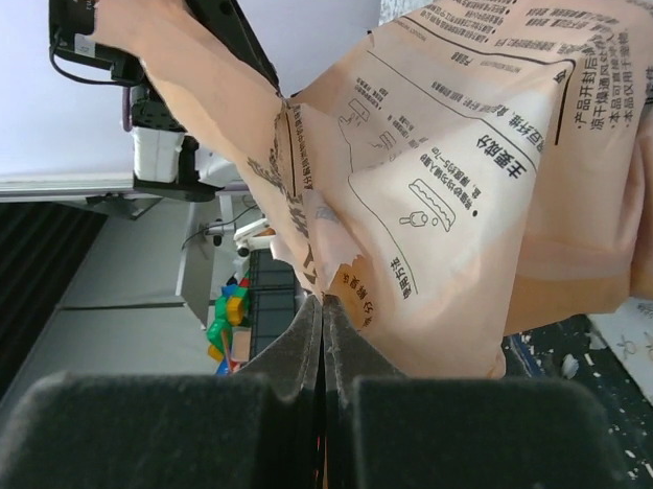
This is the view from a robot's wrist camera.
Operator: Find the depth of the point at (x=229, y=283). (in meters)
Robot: 3.039 m
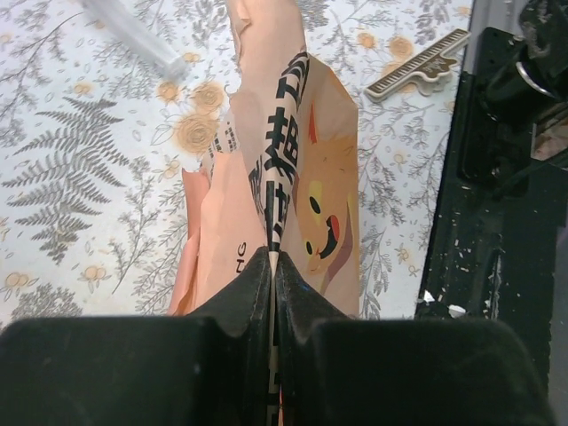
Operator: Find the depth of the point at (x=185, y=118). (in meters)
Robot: 0.332 m
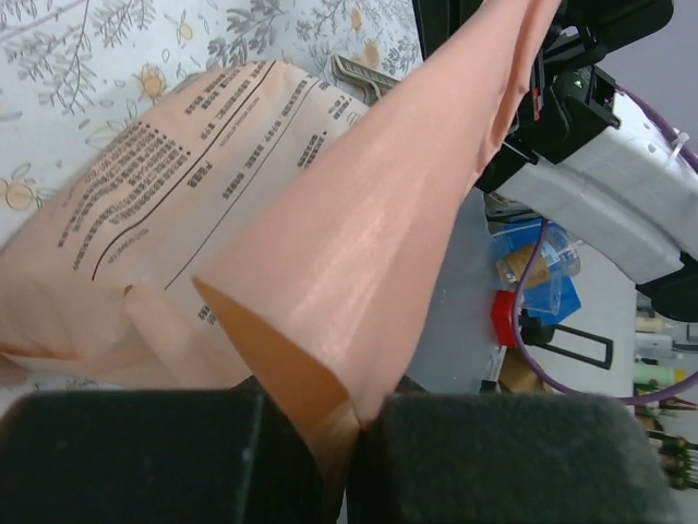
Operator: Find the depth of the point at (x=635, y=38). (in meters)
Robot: 0.296 m
